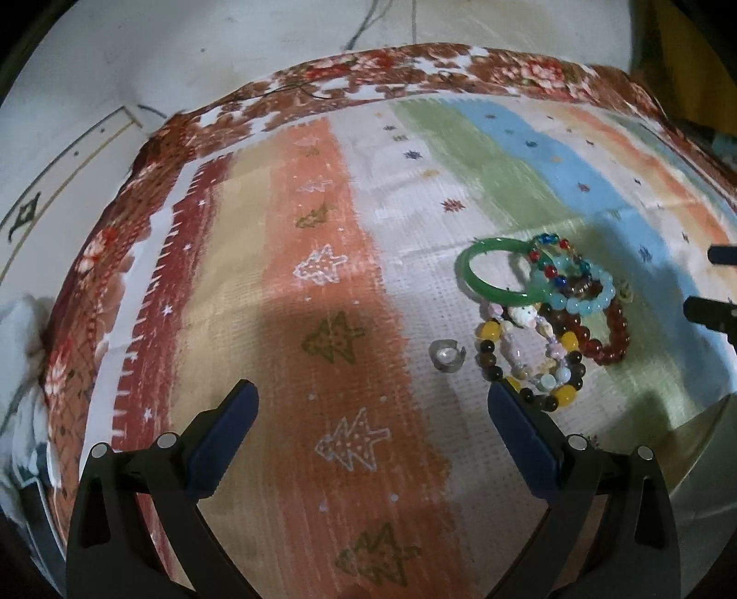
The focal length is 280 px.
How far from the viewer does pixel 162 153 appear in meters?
0.515

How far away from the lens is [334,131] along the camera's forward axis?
1.287 ft

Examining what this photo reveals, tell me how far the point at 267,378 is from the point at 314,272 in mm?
91

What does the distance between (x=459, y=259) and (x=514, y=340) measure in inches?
3.04

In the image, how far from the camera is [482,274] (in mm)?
202

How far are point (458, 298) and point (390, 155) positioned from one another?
0.750 feet

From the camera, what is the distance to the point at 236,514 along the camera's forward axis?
0.119 m

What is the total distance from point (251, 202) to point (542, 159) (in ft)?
1.252

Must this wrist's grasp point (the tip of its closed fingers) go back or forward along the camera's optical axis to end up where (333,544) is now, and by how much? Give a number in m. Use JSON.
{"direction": "back", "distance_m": 0.024}

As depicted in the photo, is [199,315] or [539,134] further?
[539,134]

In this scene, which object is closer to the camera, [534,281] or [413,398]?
[413,398]

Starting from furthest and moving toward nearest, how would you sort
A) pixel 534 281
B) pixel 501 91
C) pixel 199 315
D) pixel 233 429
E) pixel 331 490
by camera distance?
pixel 501 91 → pixel 199 315 → pixel 534 281 → pixel 331 490 → pixel 233 429

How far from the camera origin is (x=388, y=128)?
375 mm

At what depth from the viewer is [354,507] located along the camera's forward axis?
0.119 m

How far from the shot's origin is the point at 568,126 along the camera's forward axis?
364 millimetres

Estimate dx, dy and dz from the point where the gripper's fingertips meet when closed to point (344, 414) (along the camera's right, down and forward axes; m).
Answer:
(-0.016, 0.029, 0.023)

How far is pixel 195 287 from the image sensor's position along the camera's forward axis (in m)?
0.239

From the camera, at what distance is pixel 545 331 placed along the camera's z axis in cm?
16.4

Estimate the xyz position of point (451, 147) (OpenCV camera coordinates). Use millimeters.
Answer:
(104, -207, 322)

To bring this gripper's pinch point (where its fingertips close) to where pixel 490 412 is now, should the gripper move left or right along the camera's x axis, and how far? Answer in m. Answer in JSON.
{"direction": "right", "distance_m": 0.049}

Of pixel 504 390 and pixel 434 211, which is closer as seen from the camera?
pixel 504 390

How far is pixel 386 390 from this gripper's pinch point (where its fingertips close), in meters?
0.034

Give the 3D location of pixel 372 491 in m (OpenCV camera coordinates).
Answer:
(0.000, 0.097, 0.124)

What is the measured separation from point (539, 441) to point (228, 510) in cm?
17.0

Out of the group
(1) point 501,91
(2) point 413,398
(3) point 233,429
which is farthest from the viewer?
(1) point 501,91

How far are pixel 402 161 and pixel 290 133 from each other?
252mm

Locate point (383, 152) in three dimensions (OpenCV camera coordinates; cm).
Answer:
(1.4, -19.6, 32.8)
